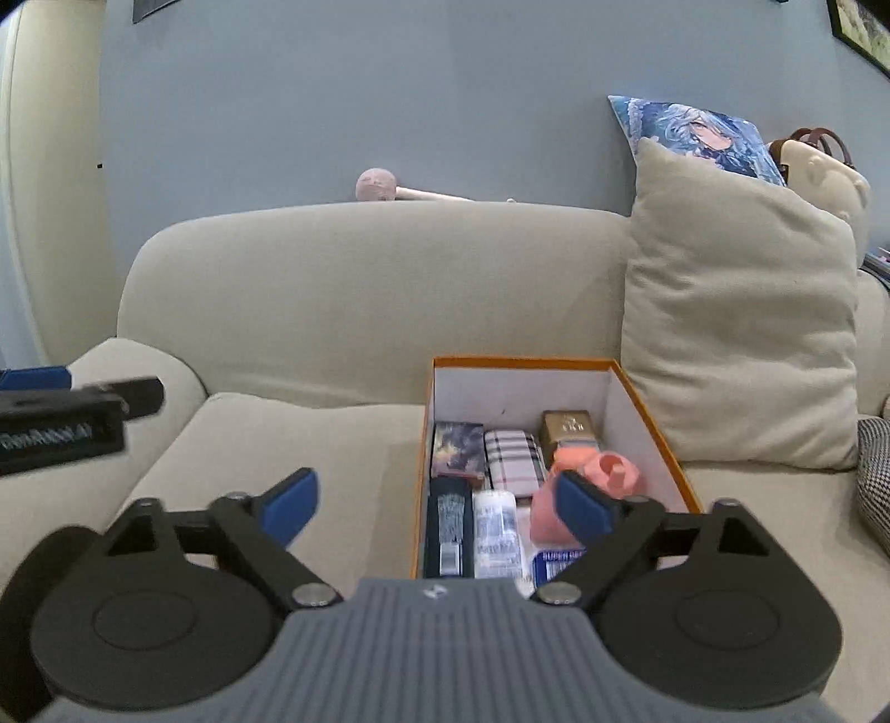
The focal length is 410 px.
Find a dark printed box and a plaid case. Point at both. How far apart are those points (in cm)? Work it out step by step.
Dark printed box: at (458, 448), depth ≈ 47.4 cm
Plaid case: at (513, 459), depth ≈ 45.8 cm
Difference across the image ≈ 6.4 cm
Depth difference = 47.4 - 45.8 = 1.6 cm
Distance = √(difference across the image² + depth difference²) = √(6.4² + 1.6²) = 6.6 cm
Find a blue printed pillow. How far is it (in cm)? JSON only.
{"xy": [696, 131], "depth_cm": 51.6}
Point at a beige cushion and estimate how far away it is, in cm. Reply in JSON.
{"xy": [740, 334], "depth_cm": 41.9}
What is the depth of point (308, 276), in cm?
58.8
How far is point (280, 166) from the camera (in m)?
0.710
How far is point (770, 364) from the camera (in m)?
0.416
